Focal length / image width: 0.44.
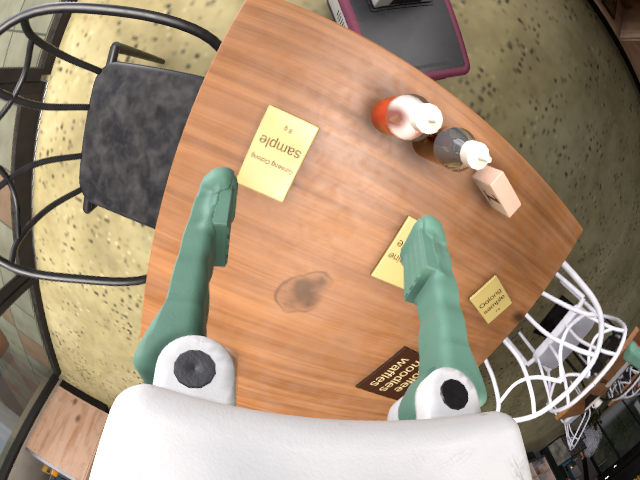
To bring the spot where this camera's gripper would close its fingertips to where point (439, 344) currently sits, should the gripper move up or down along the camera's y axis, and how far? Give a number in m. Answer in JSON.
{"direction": "down", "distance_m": 0.045}

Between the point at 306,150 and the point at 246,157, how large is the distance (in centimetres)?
7.6

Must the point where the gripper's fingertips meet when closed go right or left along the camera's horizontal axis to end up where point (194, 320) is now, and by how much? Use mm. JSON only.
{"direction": "left", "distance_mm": 34}

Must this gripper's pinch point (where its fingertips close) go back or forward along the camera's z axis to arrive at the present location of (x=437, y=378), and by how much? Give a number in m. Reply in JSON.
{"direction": "back", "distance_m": 0.072}

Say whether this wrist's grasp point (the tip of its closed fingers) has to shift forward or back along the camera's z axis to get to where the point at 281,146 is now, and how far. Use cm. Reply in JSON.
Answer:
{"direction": "forward", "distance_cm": 19.5}

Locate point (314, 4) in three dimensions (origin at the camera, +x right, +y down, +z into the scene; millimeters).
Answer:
(-21, -898, 802)

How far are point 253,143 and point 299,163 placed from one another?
63 millimetres

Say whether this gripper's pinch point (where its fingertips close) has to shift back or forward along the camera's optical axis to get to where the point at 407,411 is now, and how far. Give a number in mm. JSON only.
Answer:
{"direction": "back", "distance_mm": 70}

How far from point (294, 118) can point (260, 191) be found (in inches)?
4.05

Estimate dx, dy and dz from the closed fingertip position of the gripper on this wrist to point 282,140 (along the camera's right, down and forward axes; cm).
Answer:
(-4.9, -11.1, 19.2)

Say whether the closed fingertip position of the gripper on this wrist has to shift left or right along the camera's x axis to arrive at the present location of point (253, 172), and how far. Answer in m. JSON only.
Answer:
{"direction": "left", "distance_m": 0.087}

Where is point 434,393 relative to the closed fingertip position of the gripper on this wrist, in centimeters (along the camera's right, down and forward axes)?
(2.6, 5.0, -7.6)

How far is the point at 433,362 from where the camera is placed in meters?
0.078

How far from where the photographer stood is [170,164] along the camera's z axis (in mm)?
604

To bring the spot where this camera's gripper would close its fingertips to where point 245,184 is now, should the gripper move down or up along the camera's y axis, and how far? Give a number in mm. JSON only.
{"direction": "up", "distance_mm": 60}

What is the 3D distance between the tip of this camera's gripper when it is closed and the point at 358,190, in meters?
0.246

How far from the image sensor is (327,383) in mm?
543

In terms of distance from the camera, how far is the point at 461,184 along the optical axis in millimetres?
373

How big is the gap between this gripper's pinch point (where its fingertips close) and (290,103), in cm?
24.2

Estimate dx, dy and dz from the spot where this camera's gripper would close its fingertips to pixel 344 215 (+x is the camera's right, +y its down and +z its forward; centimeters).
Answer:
(3.1, -2.2, 24.8)
